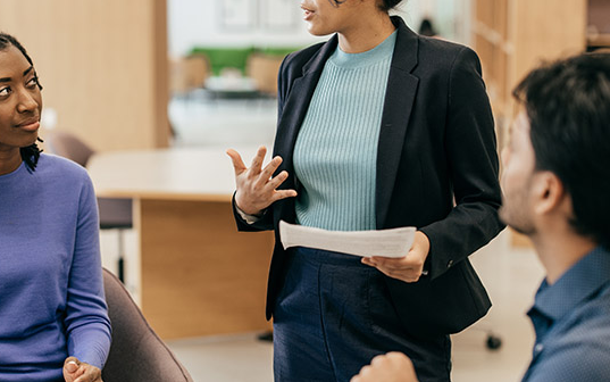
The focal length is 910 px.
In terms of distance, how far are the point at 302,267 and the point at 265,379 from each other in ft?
7.16

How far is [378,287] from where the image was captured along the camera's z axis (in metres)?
1.75

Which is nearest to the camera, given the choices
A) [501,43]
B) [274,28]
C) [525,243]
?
[525,243]

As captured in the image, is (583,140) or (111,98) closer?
(583,140)

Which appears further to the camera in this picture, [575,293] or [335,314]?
[335,314]

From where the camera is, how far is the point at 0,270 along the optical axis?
176 centimetres

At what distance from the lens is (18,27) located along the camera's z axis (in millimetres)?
6598

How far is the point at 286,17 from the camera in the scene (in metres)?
17.6

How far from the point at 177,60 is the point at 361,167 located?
14.4 metres

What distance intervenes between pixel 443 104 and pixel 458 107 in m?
0.03

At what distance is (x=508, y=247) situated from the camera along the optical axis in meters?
6.22

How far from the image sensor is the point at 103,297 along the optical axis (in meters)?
1.95

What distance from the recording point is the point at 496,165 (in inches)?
72.4

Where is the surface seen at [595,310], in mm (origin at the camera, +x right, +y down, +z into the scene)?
(349, 144, 1117)

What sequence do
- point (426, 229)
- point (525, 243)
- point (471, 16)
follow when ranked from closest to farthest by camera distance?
point (426, 229)
point (525, 243)
point (471, 16)

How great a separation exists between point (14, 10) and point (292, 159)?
534 centimetres

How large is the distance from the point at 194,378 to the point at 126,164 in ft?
3.89

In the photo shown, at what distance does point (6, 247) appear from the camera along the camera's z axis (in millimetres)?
1777

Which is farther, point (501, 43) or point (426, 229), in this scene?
point (501, 43)

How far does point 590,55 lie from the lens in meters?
1.20

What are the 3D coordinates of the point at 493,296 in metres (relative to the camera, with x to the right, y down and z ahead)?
(1.01, 0.56, 4.94)

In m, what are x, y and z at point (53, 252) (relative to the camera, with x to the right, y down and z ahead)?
(-0.51, 0.13, 1.82)

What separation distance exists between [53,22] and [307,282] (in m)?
5.32
